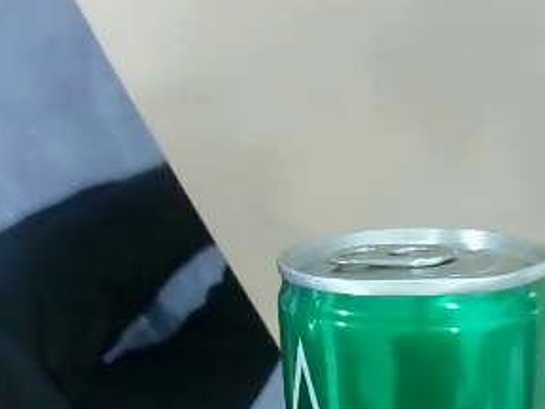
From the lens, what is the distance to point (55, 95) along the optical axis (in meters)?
1.59

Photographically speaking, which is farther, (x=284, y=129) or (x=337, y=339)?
(x=284, y=129)

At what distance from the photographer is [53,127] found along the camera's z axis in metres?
1.61

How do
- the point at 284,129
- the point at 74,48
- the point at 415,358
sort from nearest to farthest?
the point at 415,358, the point at 284,129, the point at 74,48

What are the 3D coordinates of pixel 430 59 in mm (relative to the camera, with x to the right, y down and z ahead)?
(94, -90, 406)

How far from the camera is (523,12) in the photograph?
1.240ft

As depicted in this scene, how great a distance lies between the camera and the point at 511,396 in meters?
0.10

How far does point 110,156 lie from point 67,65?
9.53 inches

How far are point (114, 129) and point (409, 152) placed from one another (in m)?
1.22

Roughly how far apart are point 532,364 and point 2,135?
5.761 feet

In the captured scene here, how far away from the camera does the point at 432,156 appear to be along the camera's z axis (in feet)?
1.37

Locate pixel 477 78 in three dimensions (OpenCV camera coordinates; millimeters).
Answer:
(121, -78, 397)

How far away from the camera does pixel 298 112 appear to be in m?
0.45

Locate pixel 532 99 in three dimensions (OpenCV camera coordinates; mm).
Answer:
(153, -66, 387)

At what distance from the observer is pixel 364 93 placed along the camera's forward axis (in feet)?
1.40

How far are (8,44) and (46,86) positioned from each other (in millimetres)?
165

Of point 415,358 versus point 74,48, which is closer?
point 415,358

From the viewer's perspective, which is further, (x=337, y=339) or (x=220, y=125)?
(x=220, y=125)

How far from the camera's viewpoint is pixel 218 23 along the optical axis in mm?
450

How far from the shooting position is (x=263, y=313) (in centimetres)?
48.8

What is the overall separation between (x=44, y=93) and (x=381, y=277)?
162.9 cm

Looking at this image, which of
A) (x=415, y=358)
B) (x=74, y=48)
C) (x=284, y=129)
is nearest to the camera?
(x=415, y=358)

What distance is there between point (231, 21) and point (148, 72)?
73mm
